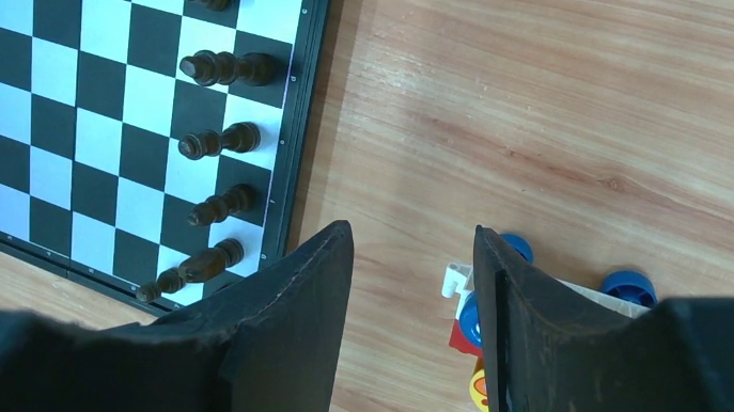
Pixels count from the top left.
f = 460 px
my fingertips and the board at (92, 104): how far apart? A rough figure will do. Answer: 25 centimeters
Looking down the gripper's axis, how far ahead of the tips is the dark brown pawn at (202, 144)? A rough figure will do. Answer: 7 centimeters
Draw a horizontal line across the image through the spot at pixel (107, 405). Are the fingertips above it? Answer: yes
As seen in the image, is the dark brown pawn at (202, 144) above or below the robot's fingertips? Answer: above
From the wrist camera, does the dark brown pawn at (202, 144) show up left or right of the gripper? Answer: left
